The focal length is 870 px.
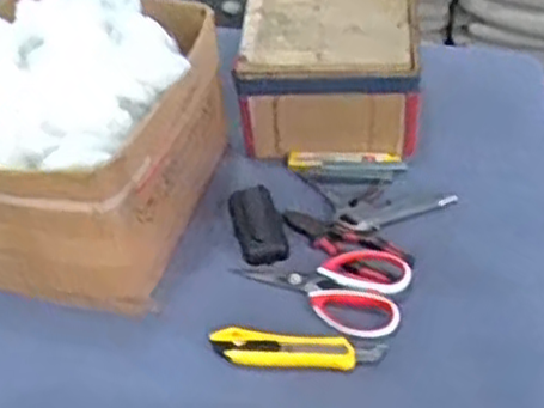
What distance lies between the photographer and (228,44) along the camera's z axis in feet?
3.986

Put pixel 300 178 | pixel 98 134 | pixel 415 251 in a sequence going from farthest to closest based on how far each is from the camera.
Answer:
pixel 300 178 > pixel 415 251 > pixel 98 134

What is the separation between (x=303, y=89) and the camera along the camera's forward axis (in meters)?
0.978

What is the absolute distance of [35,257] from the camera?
0.874m

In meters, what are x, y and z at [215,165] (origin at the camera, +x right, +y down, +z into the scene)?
(-0.069, -0.047, 1.074)

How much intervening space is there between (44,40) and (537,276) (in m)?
0.591

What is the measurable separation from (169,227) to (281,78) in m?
0.208

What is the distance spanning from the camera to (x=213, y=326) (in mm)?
892

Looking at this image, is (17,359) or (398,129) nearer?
(17,359)

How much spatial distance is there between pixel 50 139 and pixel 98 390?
24.9cm

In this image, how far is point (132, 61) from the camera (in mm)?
866

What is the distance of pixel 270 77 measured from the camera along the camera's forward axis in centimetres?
96.6

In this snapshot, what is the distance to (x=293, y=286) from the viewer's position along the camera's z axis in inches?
35.89

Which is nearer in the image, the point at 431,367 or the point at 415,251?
the point at 431,367

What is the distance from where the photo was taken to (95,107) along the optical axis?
848 mm

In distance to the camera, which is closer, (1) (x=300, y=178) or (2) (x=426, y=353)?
(2) (x=426, y=353)

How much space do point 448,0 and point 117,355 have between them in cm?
134.4

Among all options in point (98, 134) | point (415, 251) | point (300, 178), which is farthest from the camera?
point (300, 178)

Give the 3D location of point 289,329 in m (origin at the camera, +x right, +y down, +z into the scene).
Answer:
(0.018, 0.126, 0.874)

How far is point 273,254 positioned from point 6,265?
281 mm

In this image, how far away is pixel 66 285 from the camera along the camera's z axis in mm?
899

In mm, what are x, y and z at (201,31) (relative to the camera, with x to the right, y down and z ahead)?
(-77, -187, 945)

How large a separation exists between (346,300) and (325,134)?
9.82 inches
